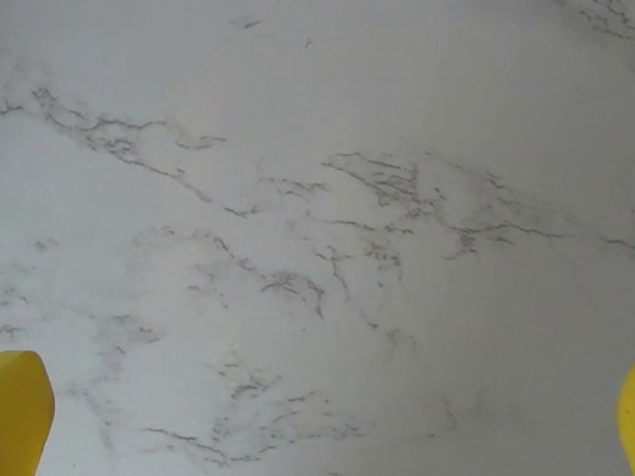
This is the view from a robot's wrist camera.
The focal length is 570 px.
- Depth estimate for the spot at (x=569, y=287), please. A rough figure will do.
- It's 0.22m away.
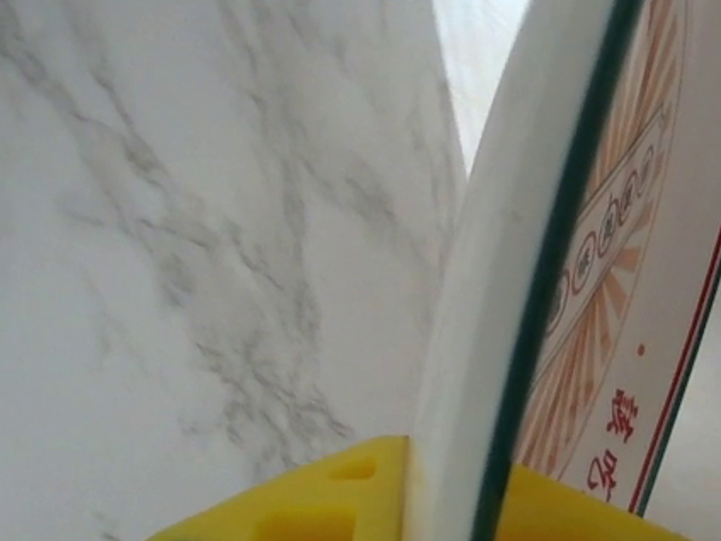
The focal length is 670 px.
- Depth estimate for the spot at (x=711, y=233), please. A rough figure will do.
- It's 0.20m away.
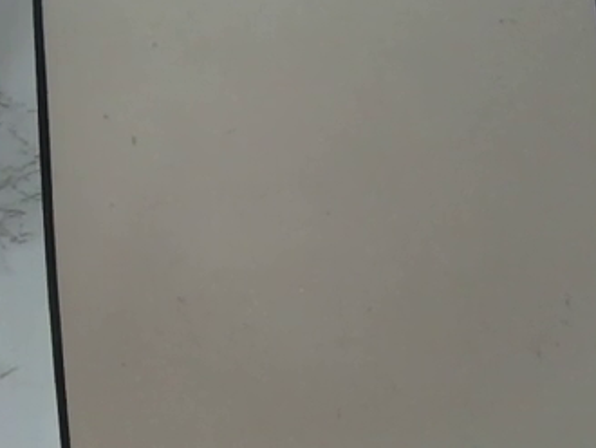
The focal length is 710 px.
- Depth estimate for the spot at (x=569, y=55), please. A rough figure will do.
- It's 0.30m away.
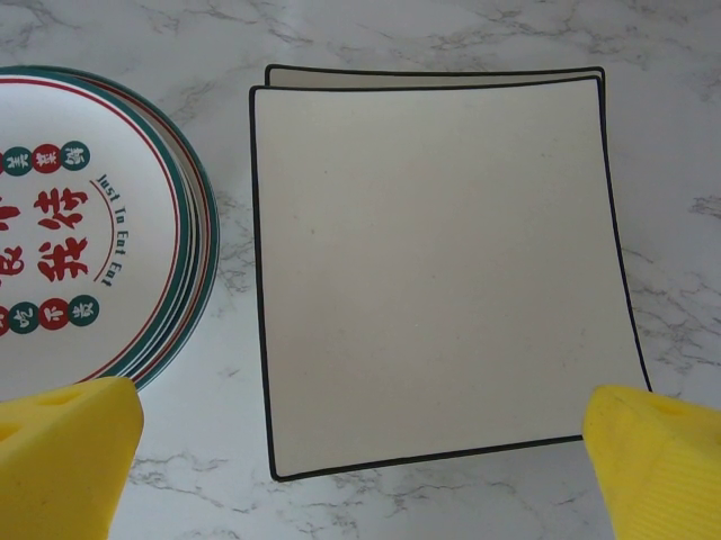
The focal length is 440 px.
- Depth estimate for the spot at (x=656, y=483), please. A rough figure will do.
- It's 0.07m away.
